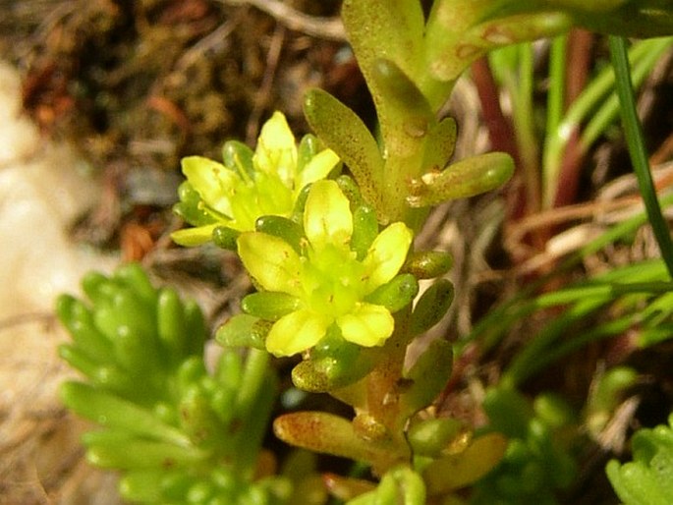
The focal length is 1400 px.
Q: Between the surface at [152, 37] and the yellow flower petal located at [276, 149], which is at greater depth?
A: The surface at [152, 37] is deeper.
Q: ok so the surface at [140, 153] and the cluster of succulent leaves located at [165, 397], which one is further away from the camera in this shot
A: I'd go with the surface at [140, 153].
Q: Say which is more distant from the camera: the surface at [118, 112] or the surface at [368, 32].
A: My answer is the surface at [118, 112].
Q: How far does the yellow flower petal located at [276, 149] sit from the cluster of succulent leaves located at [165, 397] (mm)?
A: Around 20 mm.
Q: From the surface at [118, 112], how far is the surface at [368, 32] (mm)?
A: approx 49 mm
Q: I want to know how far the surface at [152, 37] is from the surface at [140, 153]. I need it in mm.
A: Close to 9 mm.
